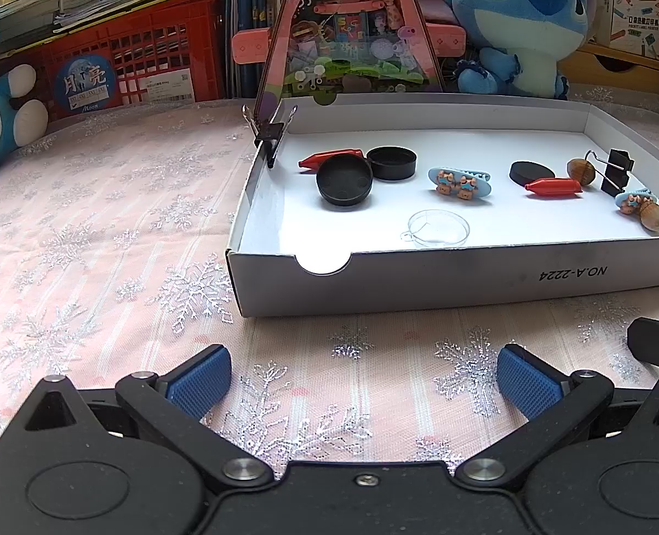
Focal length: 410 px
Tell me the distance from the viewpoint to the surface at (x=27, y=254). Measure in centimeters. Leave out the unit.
22.4
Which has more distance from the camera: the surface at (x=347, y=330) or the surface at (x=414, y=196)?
surface at (x=414, y=196)
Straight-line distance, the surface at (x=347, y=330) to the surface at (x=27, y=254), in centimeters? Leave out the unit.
22.6
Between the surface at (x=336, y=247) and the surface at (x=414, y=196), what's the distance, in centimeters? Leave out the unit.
7.0
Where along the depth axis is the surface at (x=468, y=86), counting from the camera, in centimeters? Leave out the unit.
32.7
